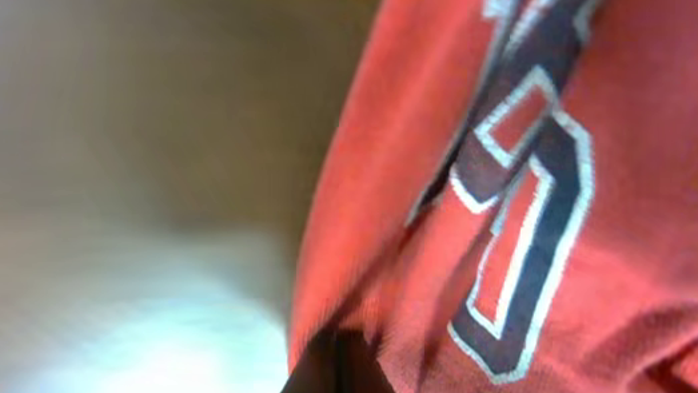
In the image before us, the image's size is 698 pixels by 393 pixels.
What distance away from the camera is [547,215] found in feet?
0.298

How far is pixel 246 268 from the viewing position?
0.281 ft

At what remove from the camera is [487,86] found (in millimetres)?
81

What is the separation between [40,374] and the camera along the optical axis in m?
0.088

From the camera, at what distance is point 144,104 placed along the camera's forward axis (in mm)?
70

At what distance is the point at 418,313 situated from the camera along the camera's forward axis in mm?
95

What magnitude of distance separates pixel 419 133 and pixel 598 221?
4.5cm

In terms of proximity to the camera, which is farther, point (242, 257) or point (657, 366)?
point (657, 366)

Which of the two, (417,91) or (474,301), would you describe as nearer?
(417,91)

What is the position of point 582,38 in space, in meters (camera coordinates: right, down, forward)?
(0.043, -0.029, 0.080)

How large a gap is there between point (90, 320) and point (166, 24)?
0.195ft

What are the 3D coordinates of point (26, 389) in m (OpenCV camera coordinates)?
(-0.068, 0.041, 0.088)

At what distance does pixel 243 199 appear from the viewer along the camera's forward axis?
0.080 metres

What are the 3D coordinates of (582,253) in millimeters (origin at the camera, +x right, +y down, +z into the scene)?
(50, 12, 95)

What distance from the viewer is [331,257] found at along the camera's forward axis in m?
0.086

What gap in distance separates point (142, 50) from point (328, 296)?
5.6cm

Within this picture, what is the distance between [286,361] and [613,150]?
82mm

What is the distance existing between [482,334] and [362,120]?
0.190 ft

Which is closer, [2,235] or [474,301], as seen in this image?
[2,235]

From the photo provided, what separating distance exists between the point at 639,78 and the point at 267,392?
0.332ft

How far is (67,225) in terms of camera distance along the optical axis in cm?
7.6
